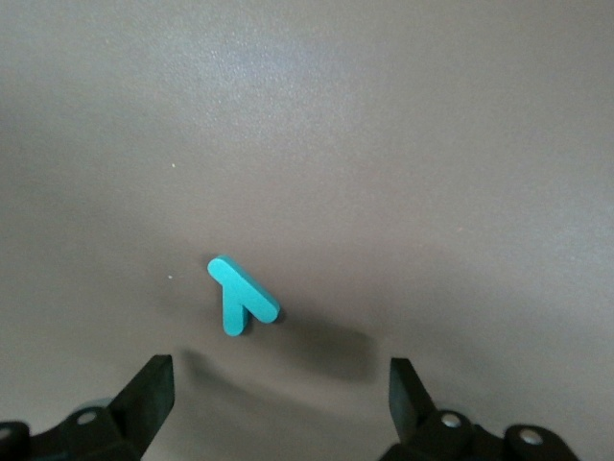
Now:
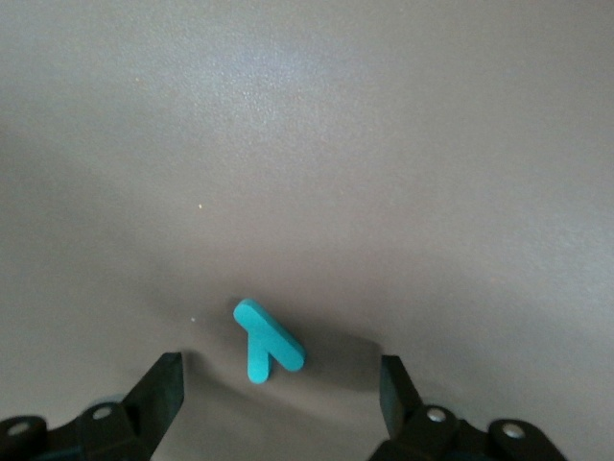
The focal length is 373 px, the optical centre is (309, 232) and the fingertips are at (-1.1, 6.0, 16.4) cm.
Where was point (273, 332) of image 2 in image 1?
[247, 286]
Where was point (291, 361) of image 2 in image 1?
[265, 313]
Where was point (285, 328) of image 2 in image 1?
[261, 285]
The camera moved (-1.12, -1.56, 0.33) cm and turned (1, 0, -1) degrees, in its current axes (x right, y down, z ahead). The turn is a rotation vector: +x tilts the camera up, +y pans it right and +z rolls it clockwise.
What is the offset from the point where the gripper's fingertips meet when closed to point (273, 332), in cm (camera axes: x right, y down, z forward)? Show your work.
Match in image 1: (247, 286)
Lens distortion: small
Corrected for the turn = (247, 286) rotated by (-1, 0, 1) degrees = (246, 292)
Disparity in y = 292 - 332 = -40 px
Pixels from centre = 292 - 232 = 60 px
Depth = (focal length × move down - pixels from centre × move ahead) / disparity = (373 × (-1.56) - 60 × 0.33) / (-40) = (-581.88 - 19.8) / (-40) = -601.68 / (-40) = 15.0 cm
Right of the camera = (x - centre x) × depth / focal length = (273 - 309) × 15.0 / 373 = -1.4 cm
Down from the camera = (y - centre y) × depth / focal length = (332 - 232) × 15.0 / 373 = 4.0 cm
Offset = (right, down, depth) - fingertips = (-1.4, 4.0, 15.0) - (-1.1, 6.0, 16.4) = (-0.3, -2.0, -1.4) cm
Would closing now pinch that exact spot? no
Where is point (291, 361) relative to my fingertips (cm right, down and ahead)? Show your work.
Match in image 1: (265, 313)
Lens distortion: small
Corrected for the turn = (265, 313) rotated by (-1, 0, 1) degrees = (263, 319)
Disparity in y = 319 - 361 = -42 px
Pixels from centre = 319 - 232 = 87 px
Depth = (focal length × move down - pixels from centre × move ahead) / disparity = (373 × (-1.56) - 87 × 0.33) / (-42) = (-581.88 - 28.71) / (-42) = -610.59 / (-42) = 14.5 cm
Right of the camera = (x - centre x) × depth / focal length = (291 - 309) × 14.5 / 373 = -0.7 cm
Down from the camera = (y - centre y) × depth / focal length = (361 - 232) × 14.5 / 373 = 5.0 cm
Offset = (right, down, depth) - fingertips = (-0.7, 5.0, 14.5) - (-1.1, 6.0, 16.4) = (0.4, -1.0, -1.9) cm
Would closing now pinch that exact spot? maybe
